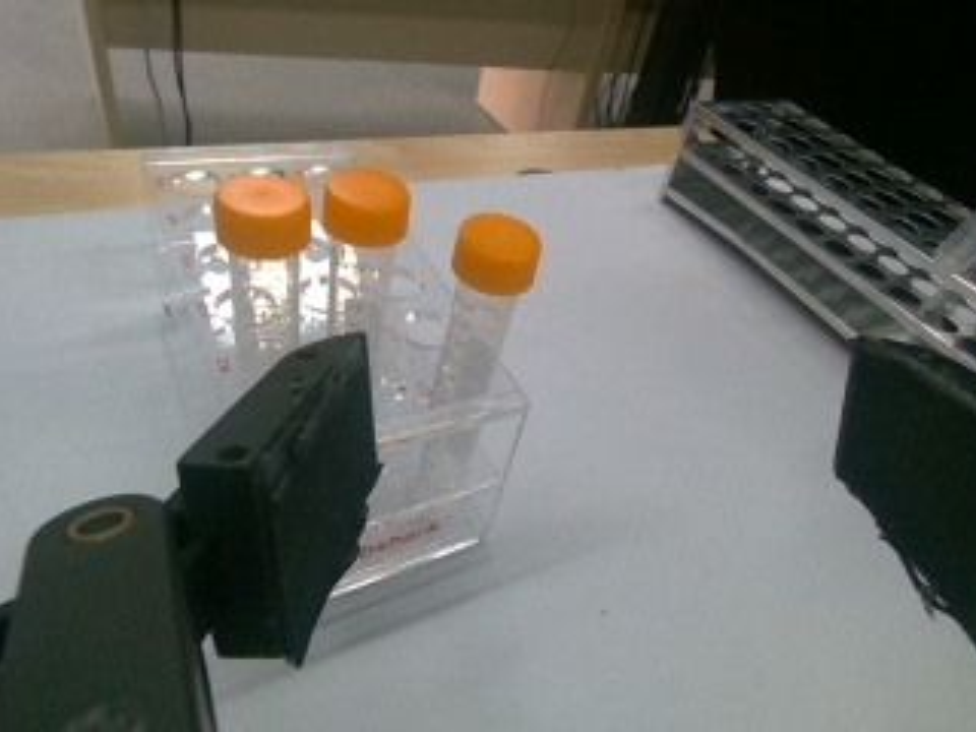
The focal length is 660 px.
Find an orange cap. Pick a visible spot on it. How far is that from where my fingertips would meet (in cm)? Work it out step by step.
Where the fingertips would meet: pixel (599, 403), depth ≈ 11.2 cm
Orange cap: pixel (498, 245), depth ≈ 15.7 cm
Forward = object depth - fingertip depth = 15.7 - 11.2 = 4.5 cm
Right of the fingertips ≈ -2.0 cm
Down from the fingertips ≈ -3.5 cm
Total distance = sqrt(forward^2 + right^2 + down^2) = sqrt(4.5^2 + (-2.0)^2 + (-3.5)^2) = 6.0 cm
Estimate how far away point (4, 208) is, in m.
0.336
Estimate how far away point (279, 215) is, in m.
0.145
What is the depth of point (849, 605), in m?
0.252
